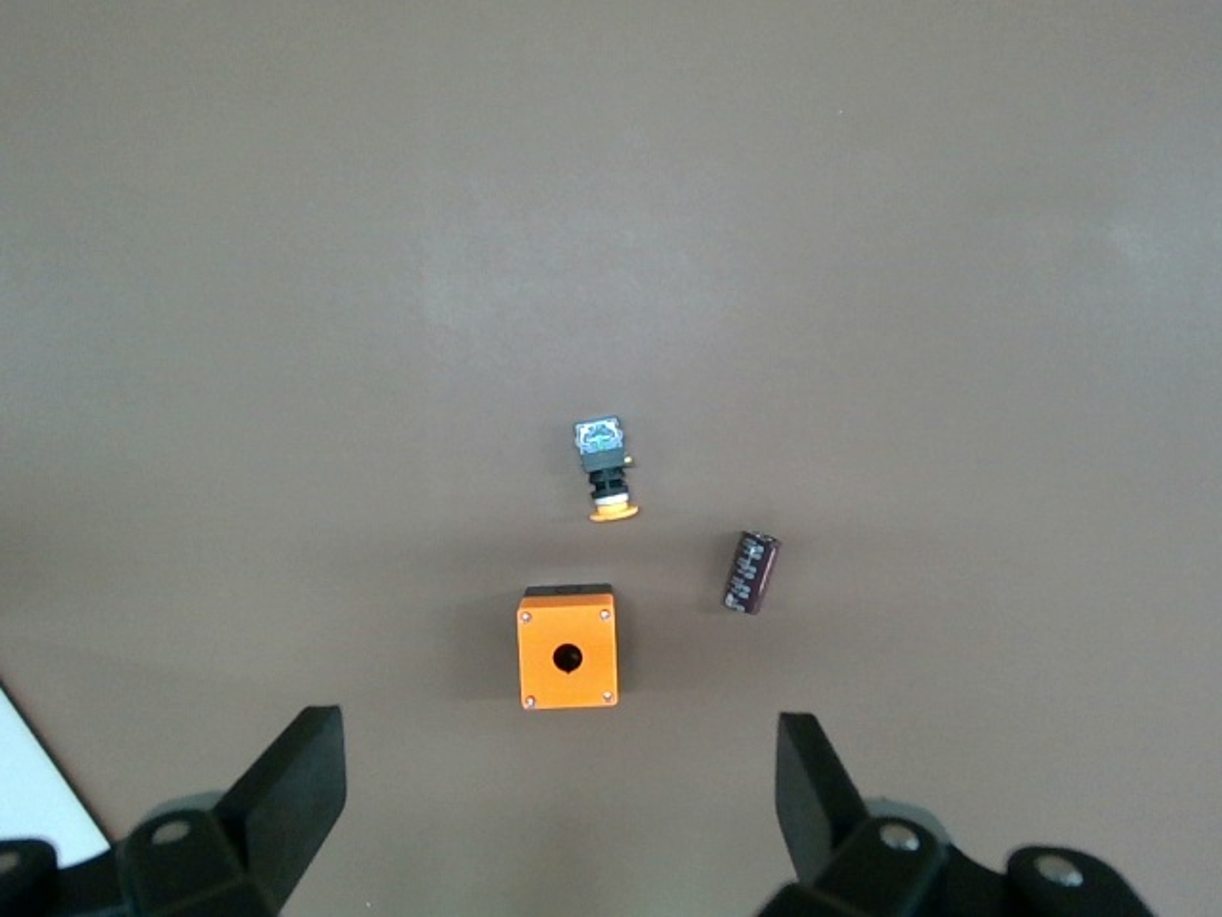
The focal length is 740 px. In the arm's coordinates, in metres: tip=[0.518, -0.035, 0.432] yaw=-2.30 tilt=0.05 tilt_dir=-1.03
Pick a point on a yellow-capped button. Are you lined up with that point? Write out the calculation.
Yellow-capped button: at (608, 472)
Where the gripper would land: (590, 496)
Offset right in the picture: about 0.014 m
Offset up in the picture: about 0.022 m
Picture right, in the arm's axes = (cos(yaw), sin(yaw)) = (cos(-2.30), sin(-2.30)) = (-0.666, -0.746)
Picture up, in the arm's axes = (-sin(yaw), cos(yaw)) = (0.746, -0.666)
Move = offset right * picture right + offset up * picture up = 0.014 * (-0.666, -0.746) + 0.022 * (0.746, -0.666) = (0.007, -0.025) m
New position = tip + move = (0.518, -0.035) + (0.007, -0.025) = (0.525, -0.060) m
Length of the move = sqrt(0.007^2 + (-0.025)^2) = 0.026 m
Lined up (within 0.02 m)? 0.026 >= 0.02, so no
